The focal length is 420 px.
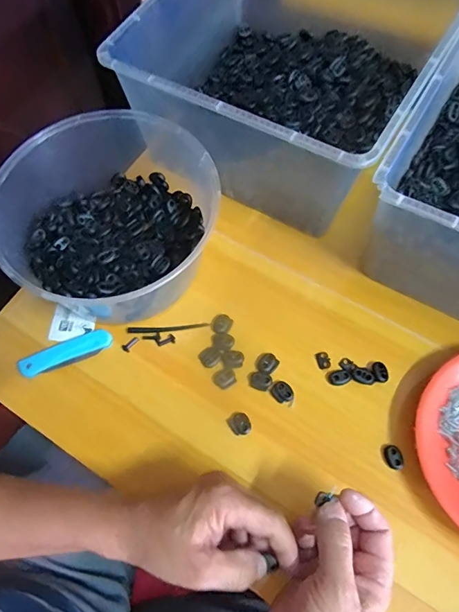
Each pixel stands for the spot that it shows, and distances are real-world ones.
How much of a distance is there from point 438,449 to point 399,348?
0.340ft

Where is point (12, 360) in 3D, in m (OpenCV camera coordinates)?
(-0.235, 0.061, 0.442)

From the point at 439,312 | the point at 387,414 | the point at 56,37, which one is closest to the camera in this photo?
the point at 387,414

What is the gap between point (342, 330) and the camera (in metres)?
0.457

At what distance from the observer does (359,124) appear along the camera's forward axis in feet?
1.681

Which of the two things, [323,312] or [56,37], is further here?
[56,37]

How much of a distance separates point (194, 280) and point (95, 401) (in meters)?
0.170

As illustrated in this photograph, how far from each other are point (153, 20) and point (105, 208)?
0.670ft

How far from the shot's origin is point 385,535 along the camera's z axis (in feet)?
1.041

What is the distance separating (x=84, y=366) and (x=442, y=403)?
0.359 m

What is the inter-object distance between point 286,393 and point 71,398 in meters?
0.224

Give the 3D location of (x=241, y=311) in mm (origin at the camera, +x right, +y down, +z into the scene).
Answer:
(12, 9, 464)

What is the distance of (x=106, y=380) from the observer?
440 millimetres

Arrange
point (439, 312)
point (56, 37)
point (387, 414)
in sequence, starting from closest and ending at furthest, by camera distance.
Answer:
point (387, 414) < point (439, 312) < point (56, 37)

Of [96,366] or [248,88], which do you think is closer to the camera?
[96,366]

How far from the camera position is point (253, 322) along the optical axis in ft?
1.504

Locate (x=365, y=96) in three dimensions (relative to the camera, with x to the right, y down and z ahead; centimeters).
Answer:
(15.5, -23.6, 52.5)

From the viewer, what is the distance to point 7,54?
466mm

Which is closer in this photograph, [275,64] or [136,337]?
[136,337]

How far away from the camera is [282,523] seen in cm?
30.1

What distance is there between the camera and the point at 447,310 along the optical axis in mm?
455

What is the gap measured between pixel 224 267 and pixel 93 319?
0.520 ft

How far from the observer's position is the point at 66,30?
20.92 inches
